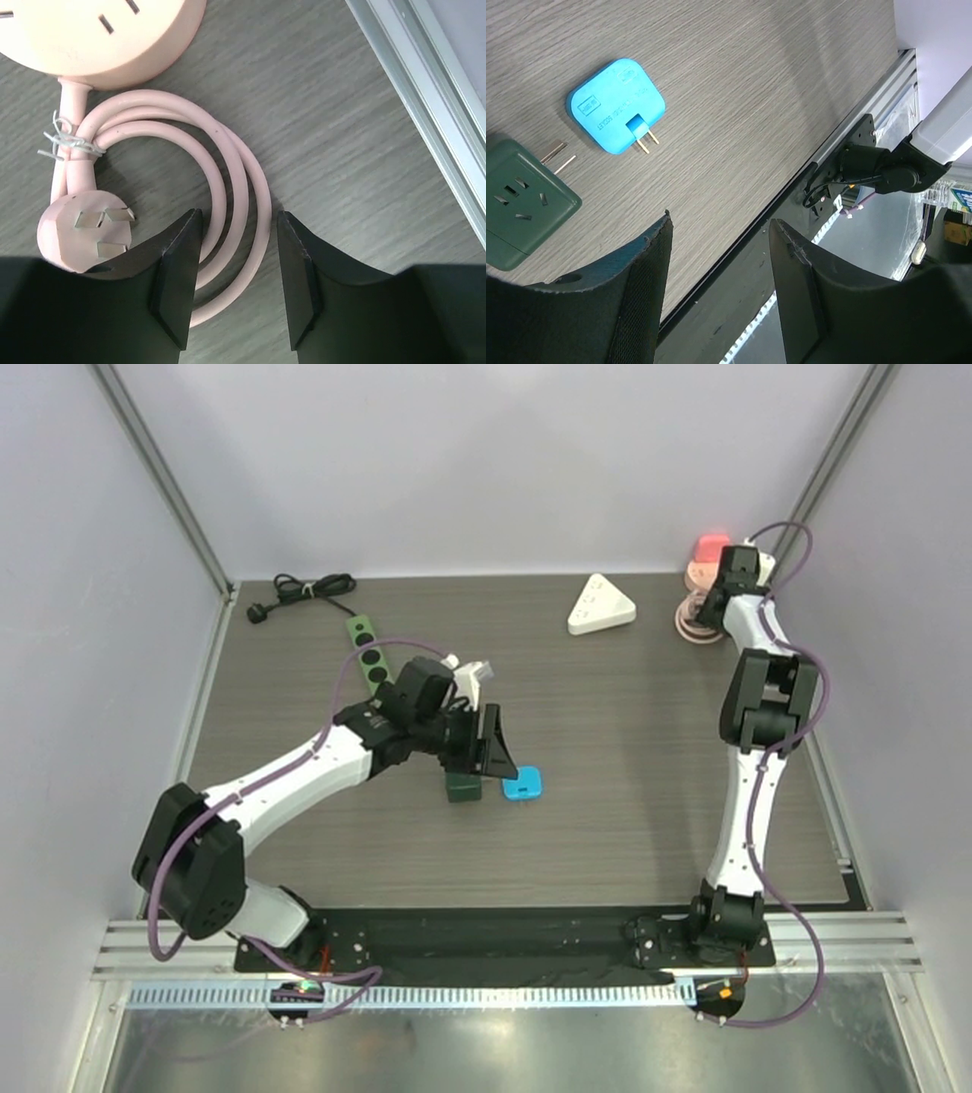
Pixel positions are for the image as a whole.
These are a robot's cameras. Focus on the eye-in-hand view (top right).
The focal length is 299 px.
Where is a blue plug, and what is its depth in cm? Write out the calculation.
Pixel: (608, 99)
Edges: (590, 136), (657, 88)
Size in pixels = √((657 − 590)² + (136 − 88)²) = 82 px
True size ≈ 6.5 cm
Depth = focal length × true size ÷ size in pixels = 299 × 6.5 ÷ 82 = 23.7 cm
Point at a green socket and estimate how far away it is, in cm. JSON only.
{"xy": [524, 201], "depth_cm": 16.3}
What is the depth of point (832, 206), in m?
0.494
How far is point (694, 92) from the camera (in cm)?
28.6
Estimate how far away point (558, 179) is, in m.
0.175
